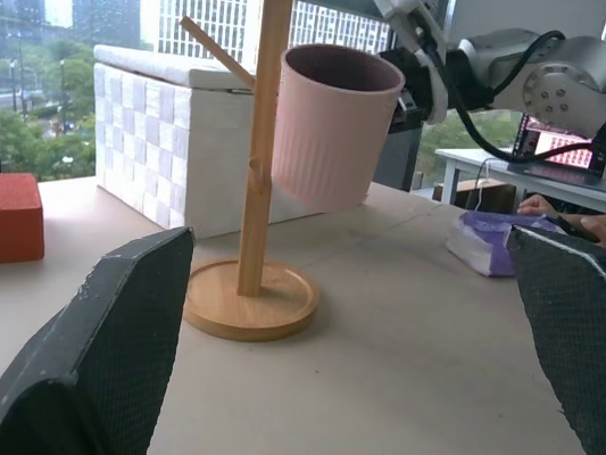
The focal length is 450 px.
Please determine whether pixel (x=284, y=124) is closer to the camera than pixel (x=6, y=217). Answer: Yes.
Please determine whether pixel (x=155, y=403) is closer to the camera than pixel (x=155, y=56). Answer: Yes.
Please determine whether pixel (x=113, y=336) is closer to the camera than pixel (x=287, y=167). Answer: Yes.
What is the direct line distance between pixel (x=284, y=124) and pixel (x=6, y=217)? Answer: 29 cm.
